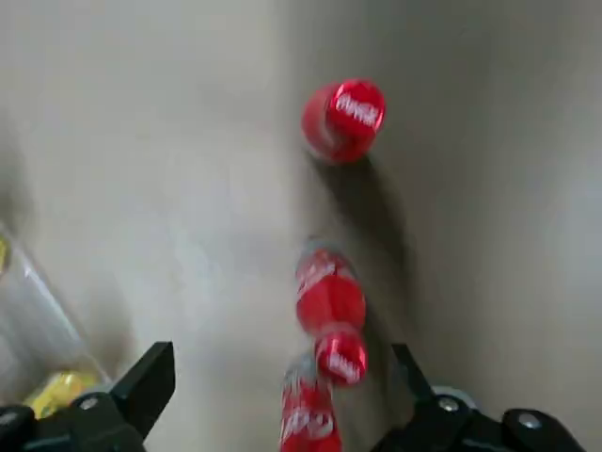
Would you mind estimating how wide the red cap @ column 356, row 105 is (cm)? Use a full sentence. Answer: The real width of the red cap @ column 356, row 105 is roughly 2.7 cm.
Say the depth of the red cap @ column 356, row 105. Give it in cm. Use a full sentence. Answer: Measured from the camera, the red cap @ column 356, row 105 is 17.4 cm away.
